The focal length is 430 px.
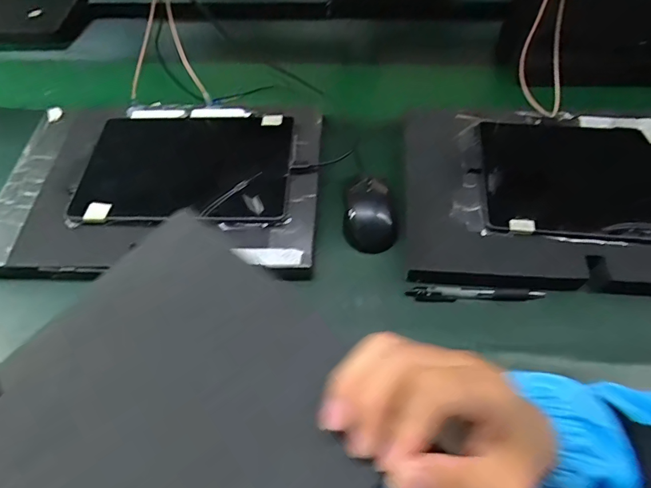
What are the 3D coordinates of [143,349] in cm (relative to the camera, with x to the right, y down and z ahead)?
(-13.1, 7.6, 31.3)

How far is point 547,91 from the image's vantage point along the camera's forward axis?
0.591 metres

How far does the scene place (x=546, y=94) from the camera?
59.6 centimetres

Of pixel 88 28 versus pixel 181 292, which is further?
pixel 88 28

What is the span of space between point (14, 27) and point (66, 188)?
0.491 m

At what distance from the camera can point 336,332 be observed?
0.522 m

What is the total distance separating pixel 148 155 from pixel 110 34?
0.392 meters

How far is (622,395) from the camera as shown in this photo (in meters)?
0.317

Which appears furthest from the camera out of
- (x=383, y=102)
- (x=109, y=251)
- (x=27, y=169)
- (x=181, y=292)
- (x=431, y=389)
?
(x=383, y=102)

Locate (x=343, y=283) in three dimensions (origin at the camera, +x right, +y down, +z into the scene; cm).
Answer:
(2.1, 4.7, 51.3)

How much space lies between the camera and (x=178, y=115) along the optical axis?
57.8 cm

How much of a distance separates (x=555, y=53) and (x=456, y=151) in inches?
7.57

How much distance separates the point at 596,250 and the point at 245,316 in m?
0.373

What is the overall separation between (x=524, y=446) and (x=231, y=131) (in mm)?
478

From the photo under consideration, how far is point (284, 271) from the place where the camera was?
0.465 meters

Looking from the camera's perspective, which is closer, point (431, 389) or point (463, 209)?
point (431, 389)

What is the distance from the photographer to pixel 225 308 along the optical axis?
1.081ft

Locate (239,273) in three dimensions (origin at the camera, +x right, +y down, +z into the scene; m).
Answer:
(-0.067, 0.023, 0.336)

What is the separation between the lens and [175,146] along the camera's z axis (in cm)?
55.2

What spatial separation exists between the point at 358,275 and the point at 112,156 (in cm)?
33.8

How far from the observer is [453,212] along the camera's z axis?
0.493 metres

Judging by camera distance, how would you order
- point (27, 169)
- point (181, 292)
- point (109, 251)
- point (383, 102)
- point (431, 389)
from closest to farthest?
1. point (431, 389)
2. point (181, 292)
3. point (109, 251)
4. point (27, 169)
5. point (383, 102)
